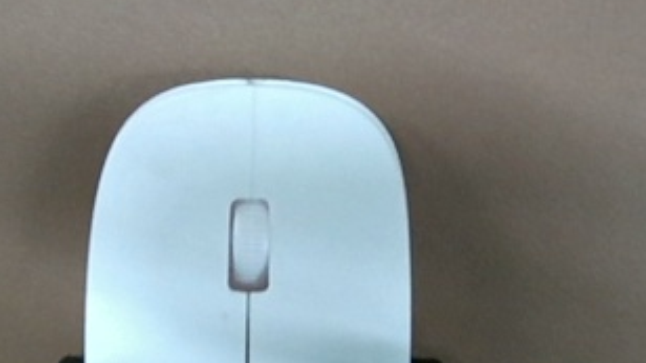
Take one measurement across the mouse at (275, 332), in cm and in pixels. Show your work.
True size ~ 5.8 cm
Edge pixels: (84, 332), (410, 332)
Size in pixels = 410 - 84 = 326 px
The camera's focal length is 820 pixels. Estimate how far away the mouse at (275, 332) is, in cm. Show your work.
Distance from the camera = focal length * true size / size in pixels = 820 * 5.8 / 326 = 14.6 cm
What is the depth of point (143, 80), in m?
0.158
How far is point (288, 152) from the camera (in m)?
0.148
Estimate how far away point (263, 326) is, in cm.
14.3
